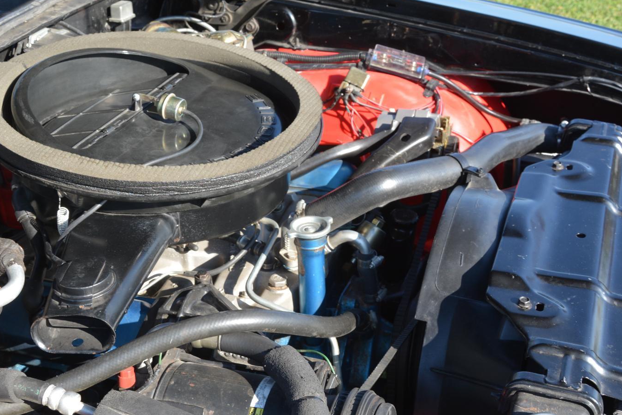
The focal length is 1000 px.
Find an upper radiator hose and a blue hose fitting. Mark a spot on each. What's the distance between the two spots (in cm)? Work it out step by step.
Upper radiator hose: pixel (431, 172), depth ≈ 126.2 cm
Blue hose fitting: pixel (311, 259), depth ≈ 117.6 cm
Gap in the image plane ≈ 18.6 cm
Depth gap = 126.2 - 117.6 = 8.6 cm
Straight-line distance = √(gap in the image plane² + depth gap²) = √(18.6² + 8.6²) = 20.5 cm
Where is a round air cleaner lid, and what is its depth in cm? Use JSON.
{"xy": [143, 121], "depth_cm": 122.8}
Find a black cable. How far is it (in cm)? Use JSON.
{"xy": [534, 74], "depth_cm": 158.1}
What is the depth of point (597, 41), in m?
1.541
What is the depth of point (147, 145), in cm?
118.2
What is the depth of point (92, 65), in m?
1.295
